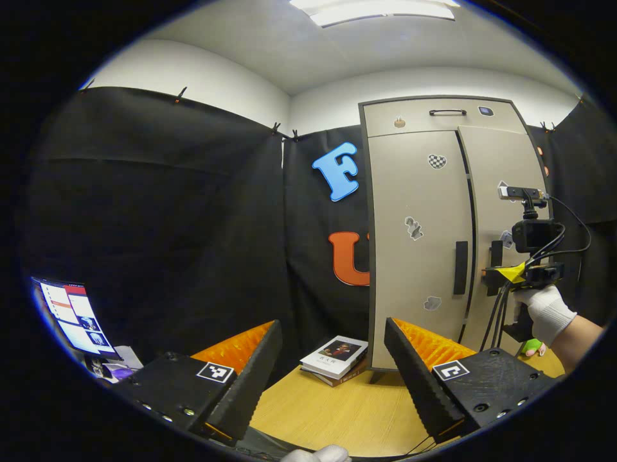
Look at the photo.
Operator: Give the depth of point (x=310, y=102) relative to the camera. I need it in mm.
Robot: 1567
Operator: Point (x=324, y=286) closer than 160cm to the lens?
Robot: yes
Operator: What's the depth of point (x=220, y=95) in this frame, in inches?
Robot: 41.9
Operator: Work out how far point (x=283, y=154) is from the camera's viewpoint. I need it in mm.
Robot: 1152
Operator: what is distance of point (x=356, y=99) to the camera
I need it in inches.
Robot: 53.6
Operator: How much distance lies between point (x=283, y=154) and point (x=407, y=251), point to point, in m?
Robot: 0.976
